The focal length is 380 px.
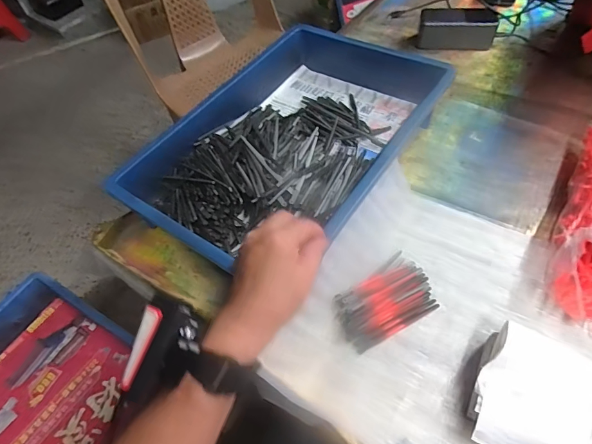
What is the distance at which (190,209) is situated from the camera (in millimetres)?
480

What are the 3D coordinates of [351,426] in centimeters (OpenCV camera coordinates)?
(5.1, 18.8, 35.3)

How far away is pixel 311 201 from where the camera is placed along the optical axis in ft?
1.56

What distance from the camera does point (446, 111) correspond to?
596mm

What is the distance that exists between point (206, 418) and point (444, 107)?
547 mm

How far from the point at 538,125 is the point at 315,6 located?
4.306 feet

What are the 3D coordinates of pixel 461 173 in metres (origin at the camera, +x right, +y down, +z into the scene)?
(0.229, -0.067, 0.530)

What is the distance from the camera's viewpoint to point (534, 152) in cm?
54.3

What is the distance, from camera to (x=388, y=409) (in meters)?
0.36

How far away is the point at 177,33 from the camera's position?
0.94 meters

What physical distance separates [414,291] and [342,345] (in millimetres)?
99

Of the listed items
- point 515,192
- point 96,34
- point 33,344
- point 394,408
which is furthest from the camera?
point 96,34

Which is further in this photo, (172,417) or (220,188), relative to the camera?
(220,188)

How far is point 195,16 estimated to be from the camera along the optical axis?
93.7cm

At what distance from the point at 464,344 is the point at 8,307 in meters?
0.71

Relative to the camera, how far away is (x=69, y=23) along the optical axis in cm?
182.4

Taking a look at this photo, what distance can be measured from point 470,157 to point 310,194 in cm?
24.5

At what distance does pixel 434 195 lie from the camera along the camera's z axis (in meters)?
0.51

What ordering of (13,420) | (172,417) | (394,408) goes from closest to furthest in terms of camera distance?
(172,417) → (394,408) → (13,420)

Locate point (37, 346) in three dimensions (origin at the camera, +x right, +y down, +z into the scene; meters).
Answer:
(-0.456, 0.219, 0.674)

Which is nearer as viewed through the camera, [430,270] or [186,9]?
[430,270]

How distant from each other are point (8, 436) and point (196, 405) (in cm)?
54.2
